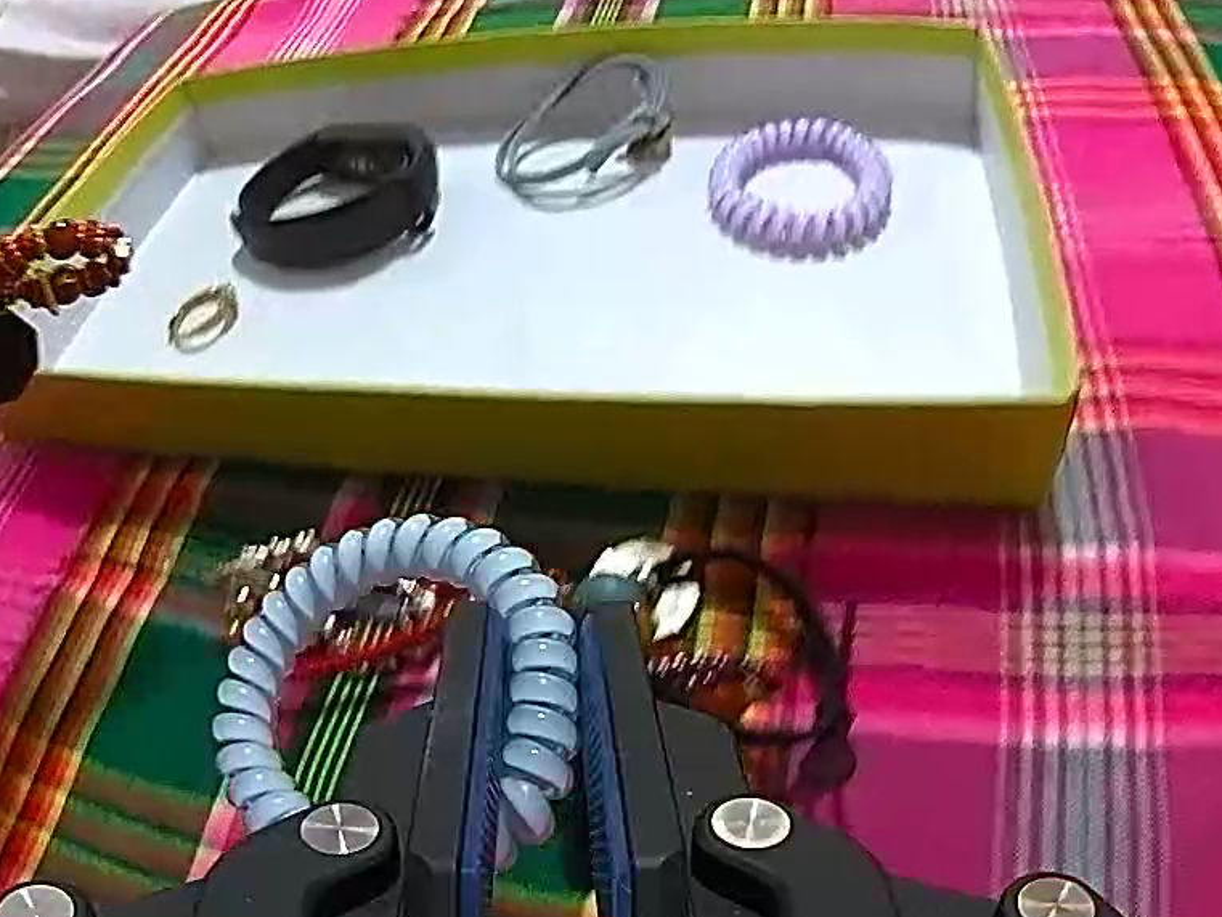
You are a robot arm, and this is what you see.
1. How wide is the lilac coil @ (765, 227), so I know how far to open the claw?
That'd be about 5.1 centimeters.
